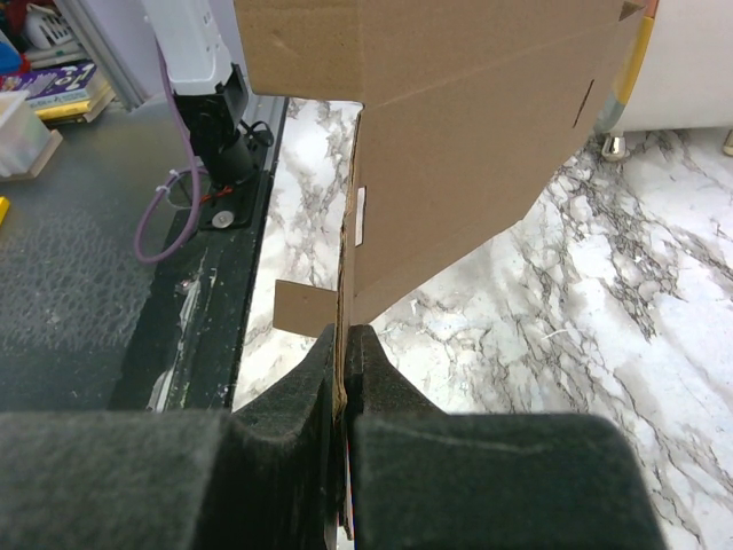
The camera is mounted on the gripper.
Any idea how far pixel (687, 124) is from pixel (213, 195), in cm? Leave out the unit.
56.1
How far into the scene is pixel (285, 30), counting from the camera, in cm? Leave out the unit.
10.0
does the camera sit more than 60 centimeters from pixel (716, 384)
no
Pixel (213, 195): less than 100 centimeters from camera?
yes
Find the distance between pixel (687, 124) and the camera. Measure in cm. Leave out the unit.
46.5
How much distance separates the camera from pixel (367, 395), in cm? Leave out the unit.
8.6
